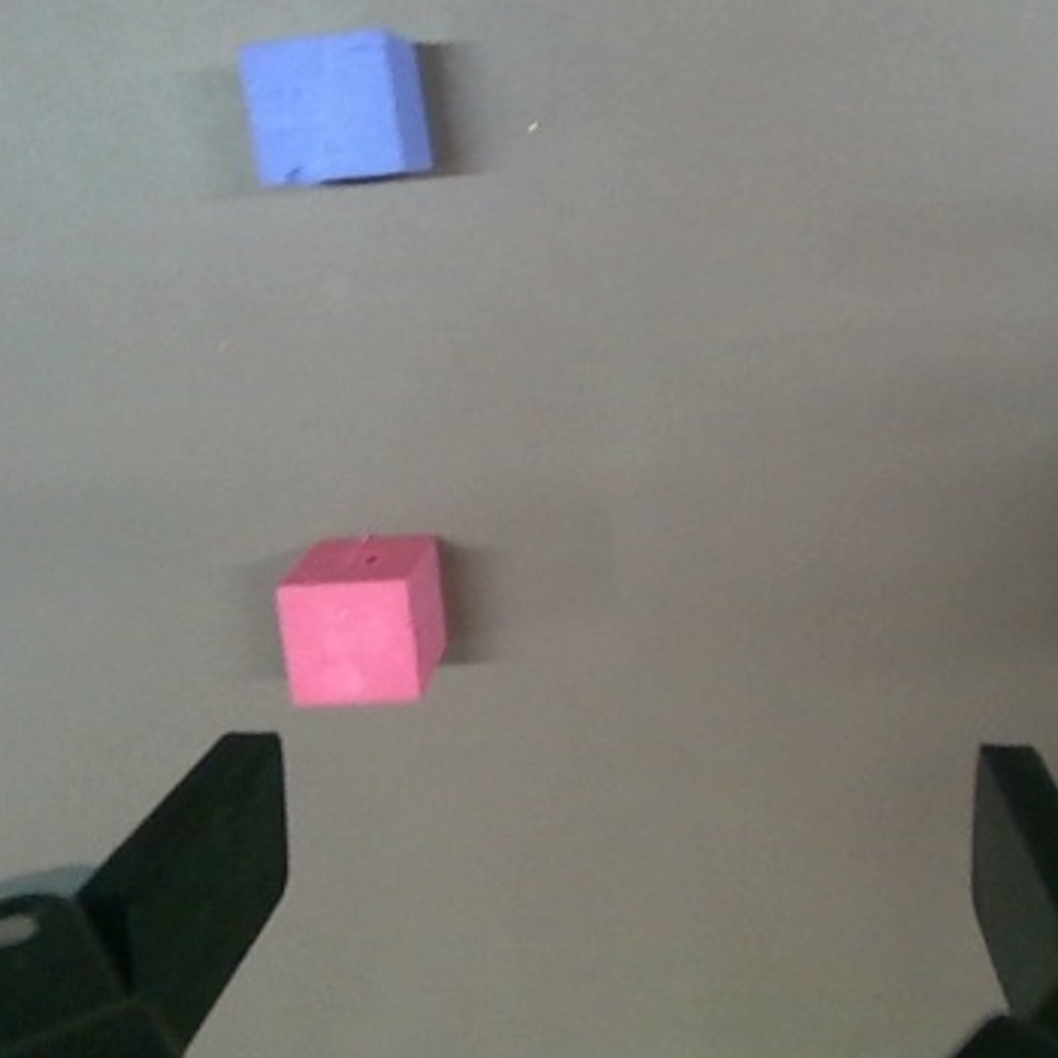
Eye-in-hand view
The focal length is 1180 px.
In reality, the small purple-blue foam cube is 7 cm wide.
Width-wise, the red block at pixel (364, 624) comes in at 7 cm.
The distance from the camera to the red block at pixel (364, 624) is 53 cm.
